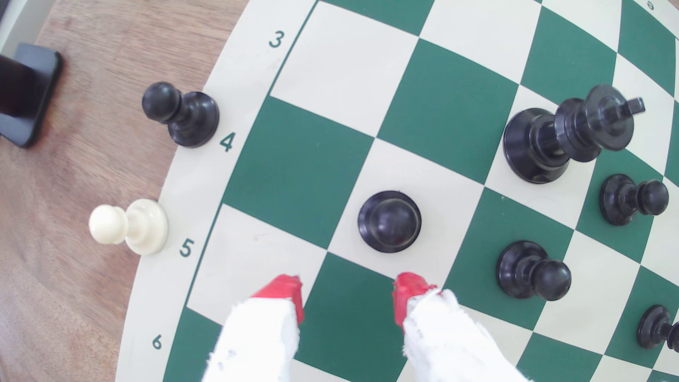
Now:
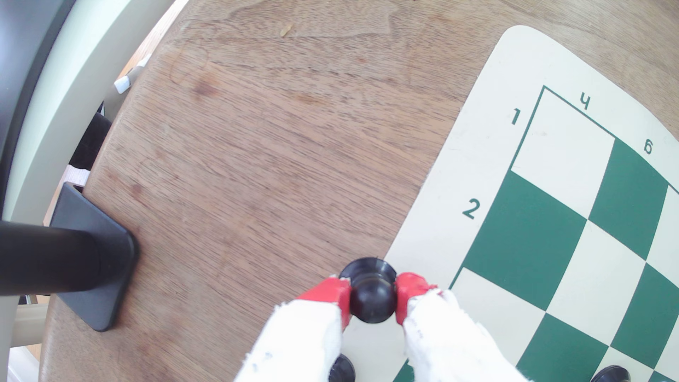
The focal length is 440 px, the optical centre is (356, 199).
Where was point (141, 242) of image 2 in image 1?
[65, 57]
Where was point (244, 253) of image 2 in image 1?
[136, 34]
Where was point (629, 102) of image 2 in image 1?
out of view
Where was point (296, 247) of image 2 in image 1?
[176, 17]
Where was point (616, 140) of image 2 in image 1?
out of view
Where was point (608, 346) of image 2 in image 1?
[521, 86]
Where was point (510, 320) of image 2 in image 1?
[380, 45]
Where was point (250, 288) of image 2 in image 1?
[138, 60]
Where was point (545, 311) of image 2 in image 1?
[421, 38]
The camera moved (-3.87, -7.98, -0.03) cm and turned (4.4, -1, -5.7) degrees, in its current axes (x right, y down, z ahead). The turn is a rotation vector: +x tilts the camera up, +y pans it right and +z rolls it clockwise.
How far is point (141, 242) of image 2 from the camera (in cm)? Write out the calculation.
In image 1: (65, 57)
Lens distortion: too large to triangulate
Depth ≈ 14.5 cm
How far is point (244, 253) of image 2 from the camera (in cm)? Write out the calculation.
In image 1: (136, 34)
Lens distortion: too large to triangulate
Depth ≈ 14.4 cm
